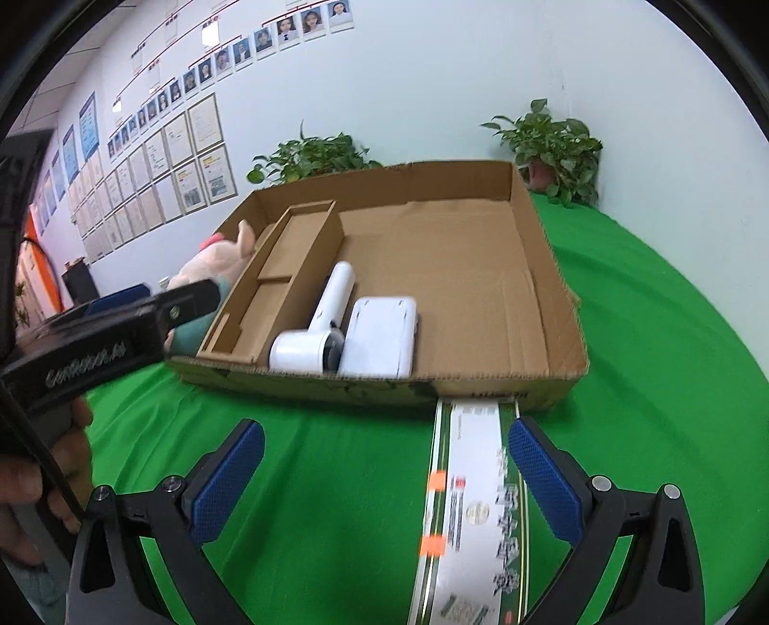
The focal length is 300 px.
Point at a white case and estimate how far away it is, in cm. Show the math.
Pixel: (383, 324)
Edges: (347, 333), (414, 340)
Apparent span = sqrt((414 - 347)^2 + (340 - 333)^2) = 67 px
Physical span: about 6.2 cm
Distance = focal length * physical span / apparent span = 300 * 6.2 / 67 = 27.8 cm
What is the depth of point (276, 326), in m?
0.264
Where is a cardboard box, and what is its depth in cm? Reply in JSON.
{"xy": [452, 235], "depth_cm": 36.3}
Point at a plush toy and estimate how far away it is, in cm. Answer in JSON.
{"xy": [220, 261], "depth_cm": 30.5}
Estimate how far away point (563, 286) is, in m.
0.215
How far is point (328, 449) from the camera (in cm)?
22.7
